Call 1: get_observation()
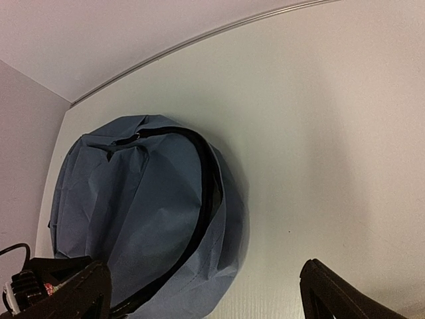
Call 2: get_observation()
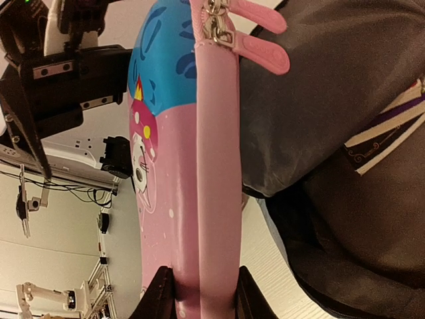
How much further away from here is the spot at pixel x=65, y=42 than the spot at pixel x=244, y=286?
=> 0.070 m
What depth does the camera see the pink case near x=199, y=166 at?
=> 0.073 m
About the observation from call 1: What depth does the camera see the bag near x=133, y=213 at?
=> 0.317 m
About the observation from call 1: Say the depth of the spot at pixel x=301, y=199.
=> 0.253 m
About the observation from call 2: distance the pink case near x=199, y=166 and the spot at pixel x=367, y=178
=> 0.217 m
